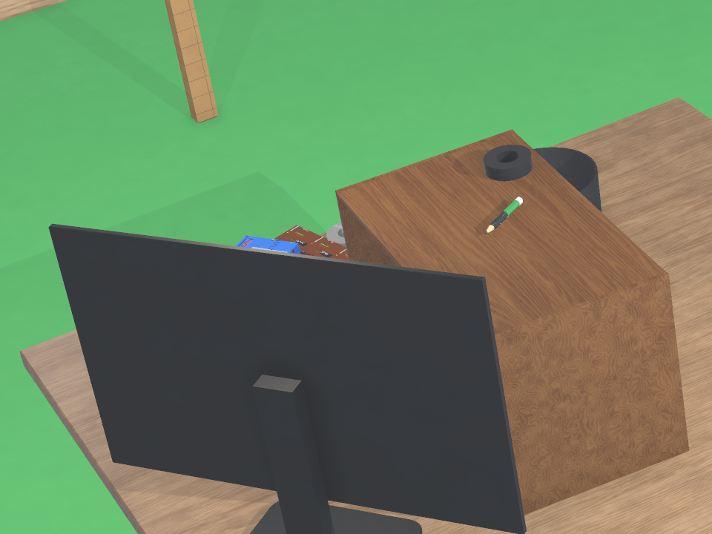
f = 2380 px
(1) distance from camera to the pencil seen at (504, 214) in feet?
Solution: 10.2 ft.
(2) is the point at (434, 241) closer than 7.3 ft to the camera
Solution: No.
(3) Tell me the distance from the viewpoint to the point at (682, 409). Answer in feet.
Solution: 10.0 ft.
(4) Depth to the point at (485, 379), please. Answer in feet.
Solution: 9.0 ft.
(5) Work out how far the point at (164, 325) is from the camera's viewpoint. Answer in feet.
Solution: 9.6 ft.
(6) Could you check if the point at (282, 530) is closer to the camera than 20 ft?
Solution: Yes.
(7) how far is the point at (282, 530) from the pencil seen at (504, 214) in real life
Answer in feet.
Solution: 1.6 ft.
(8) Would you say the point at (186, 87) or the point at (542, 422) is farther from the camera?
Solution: The point at (186, 87).
